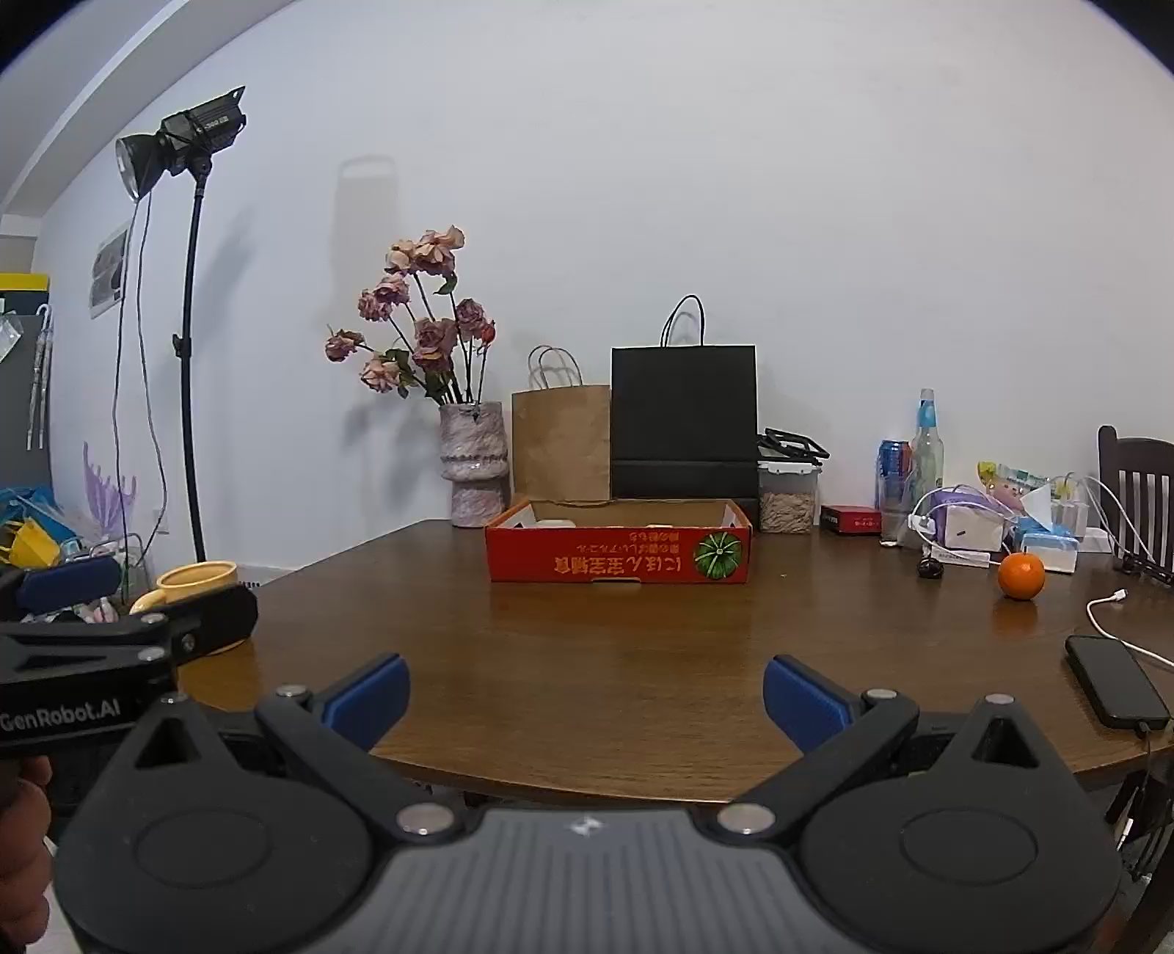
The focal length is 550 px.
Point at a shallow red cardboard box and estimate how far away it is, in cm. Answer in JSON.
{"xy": [650, 541], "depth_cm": 64.4}
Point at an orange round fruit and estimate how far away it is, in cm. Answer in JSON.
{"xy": [1021, 571], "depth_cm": 49.5}
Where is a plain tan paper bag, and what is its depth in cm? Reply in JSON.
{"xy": [560, 425], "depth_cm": 100.5}
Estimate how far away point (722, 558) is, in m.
0.637
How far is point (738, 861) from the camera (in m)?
0.048
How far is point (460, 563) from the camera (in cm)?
78.2
